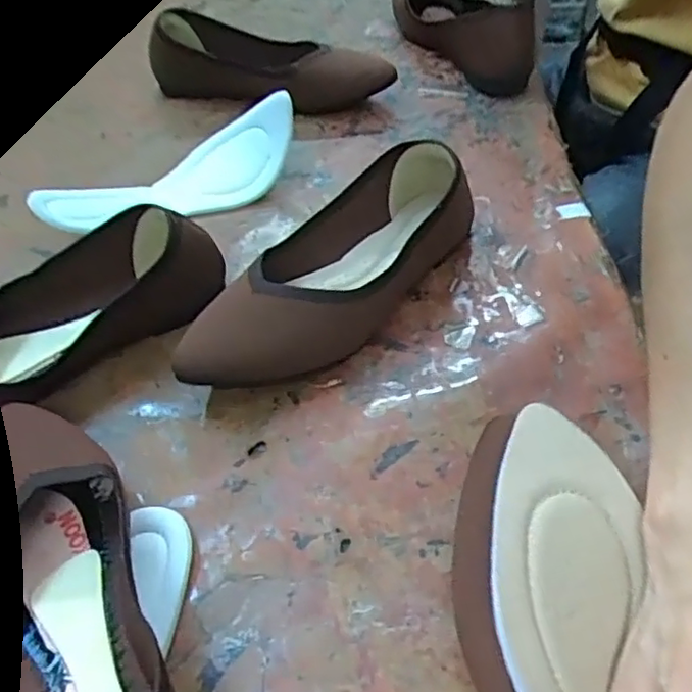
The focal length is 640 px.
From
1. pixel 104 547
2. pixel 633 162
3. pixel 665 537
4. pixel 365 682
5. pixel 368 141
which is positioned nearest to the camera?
pixel 665 537

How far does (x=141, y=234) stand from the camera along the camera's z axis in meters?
0.436

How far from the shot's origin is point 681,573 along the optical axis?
0.242 meters

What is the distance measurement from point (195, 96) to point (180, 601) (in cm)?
54.7

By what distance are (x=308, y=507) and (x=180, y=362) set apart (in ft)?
0.377

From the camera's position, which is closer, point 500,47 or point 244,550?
point 244,550

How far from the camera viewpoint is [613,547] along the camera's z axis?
271mm

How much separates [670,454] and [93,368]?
34.3cm

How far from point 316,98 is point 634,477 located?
1.500 ft

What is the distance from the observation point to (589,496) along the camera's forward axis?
0.904 ft

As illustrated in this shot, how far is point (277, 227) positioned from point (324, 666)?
0.340m

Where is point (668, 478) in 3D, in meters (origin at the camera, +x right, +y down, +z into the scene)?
(0.130, 0.053, 0.258)

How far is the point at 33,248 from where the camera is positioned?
1.711ft

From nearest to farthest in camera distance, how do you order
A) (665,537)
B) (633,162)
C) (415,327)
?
(665,537) < (415,327) < (633,162)

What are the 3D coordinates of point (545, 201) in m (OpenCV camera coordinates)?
(0.158, -0.114, 0.506)

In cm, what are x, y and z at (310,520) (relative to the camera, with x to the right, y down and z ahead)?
(-1.9, 9.2, 33.9)

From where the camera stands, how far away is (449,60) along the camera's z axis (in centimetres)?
67.6

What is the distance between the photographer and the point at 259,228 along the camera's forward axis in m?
0.524

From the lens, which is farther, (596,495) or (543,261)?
(543,261)

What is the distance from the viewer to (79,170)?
62.7cm

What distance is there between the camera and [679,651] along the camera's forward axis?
23.5 centimetres

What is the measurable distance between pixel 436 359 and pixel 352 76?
1.169ft

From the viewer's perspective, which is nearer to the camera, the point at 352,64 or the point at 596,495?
the point at 596,495
